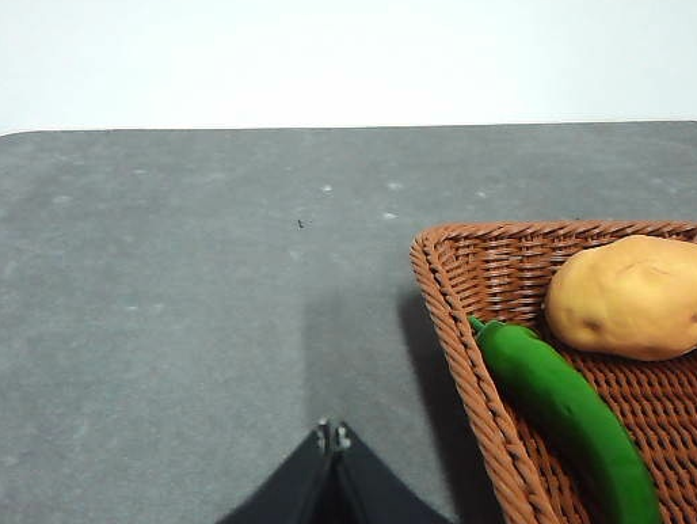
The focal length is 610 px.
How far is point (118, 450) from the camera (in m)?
0.289
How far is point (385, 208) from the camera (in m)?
0.537
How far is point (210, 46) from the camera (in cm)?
68.5
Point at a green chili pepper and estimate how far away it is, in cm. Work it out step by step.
Position in the image: (553, 395)
Opposite edges: (552, 445), (608, 407)
Apparent span = sqrt((608 - 552)^2 + (445 - 407)^2) = 68 px
Physical span: about 2.9 cm
Distance = focal length * physical span / apparent span = 610 * 2.9 / 68 = 26.0 cm
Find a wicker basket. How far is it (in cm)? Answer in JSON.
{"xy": [685, 409], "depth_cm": 29.9}
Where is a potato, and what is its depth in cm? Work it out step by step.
Position in the image: (643, 297)
Opposite edges: (635, 357), (651, 238)
Apparent span = sqrt((651 - 635)^2 + (357 - 238)^2) = 120 px
Physical span: about 6.2 cm
Distance = focal length * physical span / apparent span = 610 * 6.2 / 120 = 31.5 cm
